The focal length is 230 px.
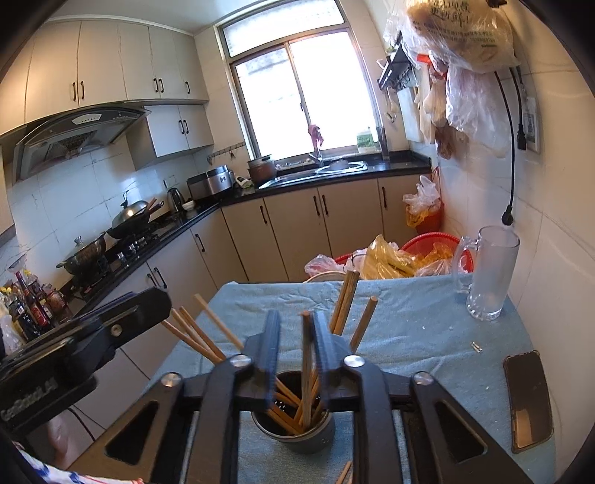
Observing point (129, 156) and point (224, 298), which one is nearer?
point (224, 298)

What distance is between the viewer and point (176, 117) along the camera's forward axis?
1388 millimetres

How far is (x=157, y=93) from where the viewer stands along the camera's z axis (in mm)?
1079

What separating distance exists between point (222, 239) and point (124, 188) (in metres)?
0.872

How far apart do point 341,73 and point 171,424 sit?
6.833 ft

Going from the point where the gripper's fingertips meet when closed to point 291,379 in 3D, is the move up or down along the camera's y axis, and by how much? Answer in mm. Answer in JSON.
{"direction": "down", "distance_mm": 95}

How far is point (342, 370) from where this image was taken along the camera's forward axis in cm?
7.4

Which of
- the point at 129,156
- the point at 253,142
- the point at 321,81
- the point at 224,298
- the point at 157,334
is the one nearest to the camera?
the point at 224,298

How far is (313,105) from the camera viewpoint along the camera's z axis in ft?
5.219

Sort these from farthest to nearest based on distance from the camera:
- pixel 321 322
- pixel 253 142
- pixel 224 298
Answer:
1. pixel 253 142
2. pixel 224 298
3. pixel 321 322

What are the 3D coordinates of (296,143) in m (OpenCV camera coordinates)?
(0.030, -0.987, 1.819)

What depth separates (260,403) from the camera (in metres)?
0.064

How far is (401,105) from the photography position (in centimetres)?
118.1

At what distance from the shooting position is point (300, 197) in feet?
4.543

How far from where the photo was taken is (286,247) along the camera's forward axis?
161.1 centimetres

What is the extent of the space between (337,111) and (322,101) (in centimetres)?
15.1

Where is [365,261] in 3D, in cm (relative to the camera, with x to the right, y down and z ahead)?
(25.6, 1.4, 78.5)

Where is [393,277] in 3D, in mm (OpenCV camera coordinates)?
(328, 65, 697)

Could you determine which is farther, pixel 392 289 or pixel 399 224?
pixel 399 224

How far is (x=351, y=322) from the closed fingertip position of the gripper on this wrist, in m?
0.297

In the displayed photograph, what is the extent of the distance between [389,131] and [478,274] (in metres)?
1.555

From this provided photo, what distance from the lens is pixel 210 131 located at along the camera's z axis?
5.921ft

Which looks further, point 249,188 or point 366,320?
point 249,188

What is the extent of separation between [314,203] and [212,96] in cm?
146.7

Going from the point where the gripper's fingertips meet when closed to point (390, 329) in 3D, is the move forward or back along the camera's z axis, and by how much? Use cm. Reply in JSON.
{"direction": "forward", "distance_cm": 22.7}

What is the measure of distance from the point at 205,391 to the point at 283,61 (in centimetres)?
221.7

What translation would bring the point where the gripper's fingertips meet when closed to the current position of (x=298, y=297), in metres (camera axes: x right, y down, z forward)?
(0.010, 0.052, 0.369)
